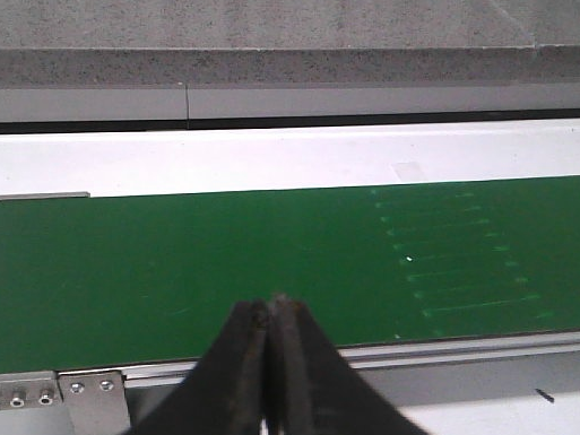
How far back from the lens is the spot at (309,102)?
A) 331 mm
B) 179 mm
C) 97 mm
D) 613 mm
D) 613 mm
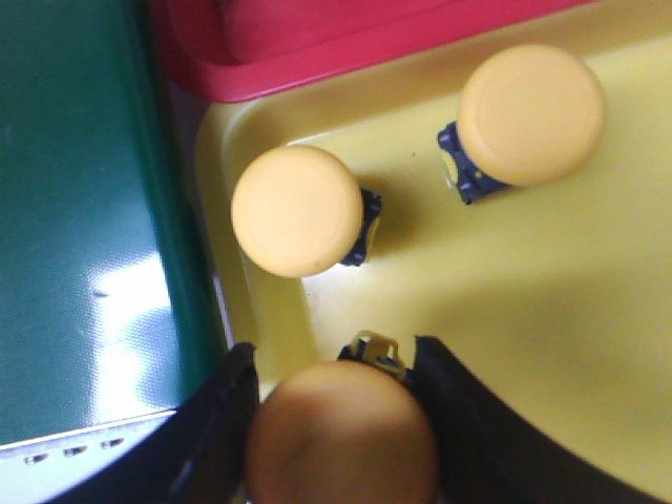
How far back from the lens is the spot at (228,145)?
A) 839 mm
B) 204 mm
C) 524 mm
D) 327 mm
B) 204 mm
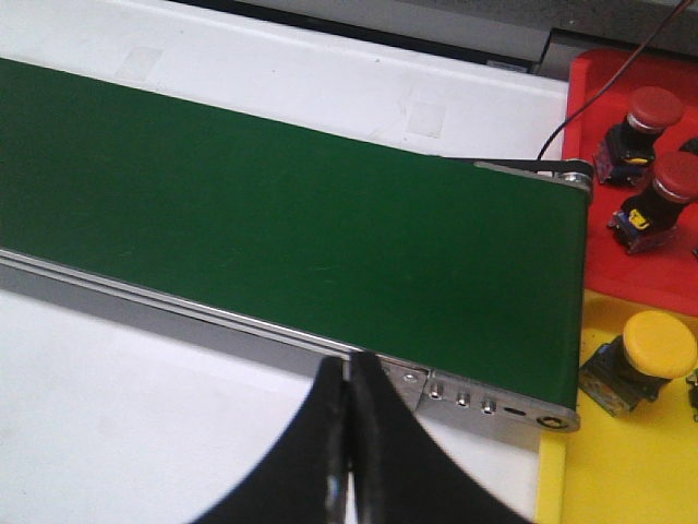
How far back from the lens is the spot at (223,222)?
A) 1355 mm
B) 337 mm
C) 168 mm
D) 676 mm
B) 337 mm
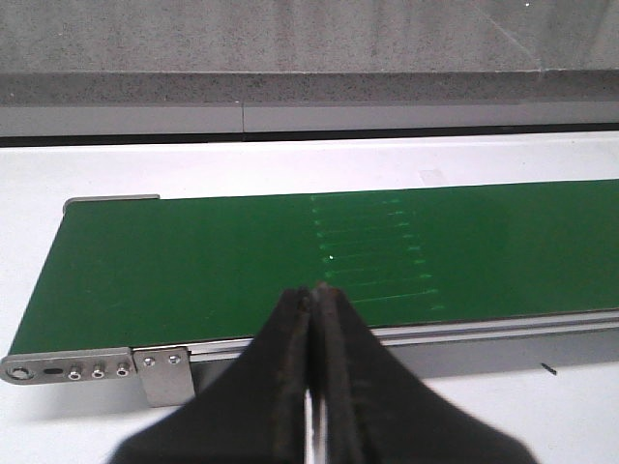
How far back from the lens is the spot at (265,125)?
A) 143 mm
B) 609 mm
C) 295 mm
B) 609 mm
